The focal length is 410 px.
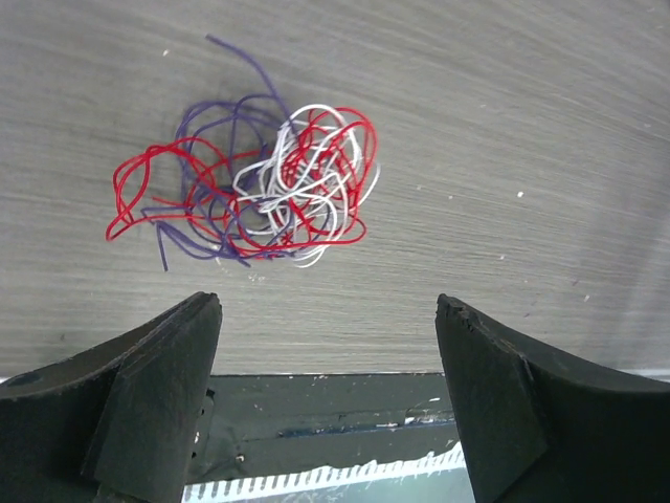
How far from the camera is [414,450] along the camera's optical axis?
1.420 ft

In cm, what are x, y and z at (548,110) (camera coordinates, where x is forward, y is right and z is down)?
(36.2, 18.8, -12.7)

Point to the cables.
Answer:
(263, 193)

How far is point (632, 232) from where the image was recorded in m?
0.47

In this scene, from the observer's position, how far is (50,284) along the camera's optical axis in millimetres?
252

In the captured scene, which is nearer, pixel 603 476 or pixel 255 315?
pixel 603 476

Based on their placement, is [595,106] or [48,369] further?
[595,106]

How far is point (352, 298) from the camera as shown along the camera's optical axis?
0.34 m

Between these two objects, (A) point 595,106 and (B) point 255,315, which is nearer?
(B) point 255,315

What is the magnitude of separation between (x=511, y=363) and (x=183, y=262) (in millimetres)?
239

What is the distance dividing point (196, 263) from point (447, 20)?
0.25 meters

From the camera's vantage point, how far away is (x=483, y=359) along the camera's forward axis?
0.10 m

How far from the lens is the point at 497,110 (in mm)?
341

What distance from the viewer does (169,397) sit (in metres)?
0.10

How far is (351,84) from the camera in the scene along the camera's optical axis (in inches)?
11.25

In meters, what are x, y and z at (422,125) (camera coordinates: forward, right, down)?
(0.318, 0.067, -0.100)

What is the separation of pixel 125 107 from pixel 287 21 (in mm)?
112

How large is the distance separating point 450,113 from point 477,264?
0.14 m
